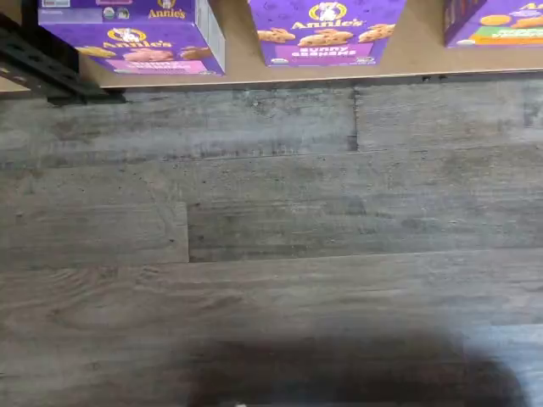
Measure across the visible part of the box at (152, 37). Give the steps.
Actual size ≈ 17.9 cm
Edge pixels: (58, 37), (222, 37)
Size in pixels = 222 - 58 = 164 px
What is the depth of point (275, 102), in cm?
70.9
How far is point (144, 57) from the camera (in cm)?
54.4
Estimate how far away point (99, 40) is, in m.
0.488
